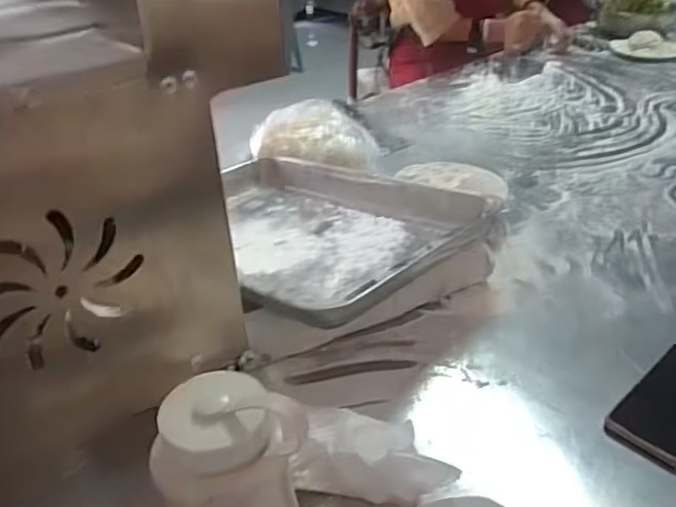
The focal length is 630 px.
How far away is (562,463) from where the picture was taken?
0.559m

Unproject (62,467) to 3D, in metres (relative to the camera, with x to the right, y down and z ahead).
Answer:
(-0.240, 0.187, 0.561)

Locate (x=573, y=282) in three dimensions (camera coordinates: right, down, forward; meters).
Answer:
(0.301, 0.038, 0.789)

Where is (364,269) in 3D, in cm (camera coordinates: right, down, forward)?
(3.3, 1.9, 76.3)

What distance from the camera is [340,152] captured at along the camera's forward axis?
106.9 centimetres

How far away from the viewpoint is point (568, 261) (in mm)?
834

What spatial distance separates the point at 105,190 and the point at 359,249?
15.99 inches

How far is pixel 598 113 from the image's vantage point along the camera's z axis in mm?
1255

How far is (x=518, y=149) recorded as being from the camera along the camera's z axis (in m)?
1.135

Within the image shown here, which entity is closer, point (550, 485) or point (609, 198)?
point (550, 485)

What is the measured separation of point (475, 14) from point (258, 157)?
2.681 ft

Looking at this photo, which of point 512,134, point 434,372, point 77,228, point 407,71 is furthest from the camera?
point 407,71

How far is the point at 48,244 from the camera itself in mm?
447

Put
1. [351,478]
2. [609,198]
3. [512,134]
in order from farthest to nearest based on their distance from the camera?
[512,134] > [609,198] > [351,478]

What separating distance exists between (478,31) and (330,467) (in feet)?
4.376

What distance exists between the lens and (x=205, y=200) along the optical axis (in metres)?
0.521

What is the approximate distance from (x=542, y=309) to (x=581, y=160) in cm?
44.0

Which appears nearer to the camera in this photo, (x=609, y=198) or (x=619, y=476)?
(x=619, y=476)

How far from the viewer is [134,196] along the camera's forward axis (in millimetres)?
479

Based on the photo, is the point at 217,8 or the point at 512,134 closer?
the point at 217,8

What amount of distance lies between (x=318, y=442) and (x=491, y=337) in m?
0.251

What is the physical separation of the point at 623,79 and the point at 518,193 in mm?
595

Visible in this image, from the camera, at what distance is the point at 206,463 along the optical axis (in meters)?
0.370
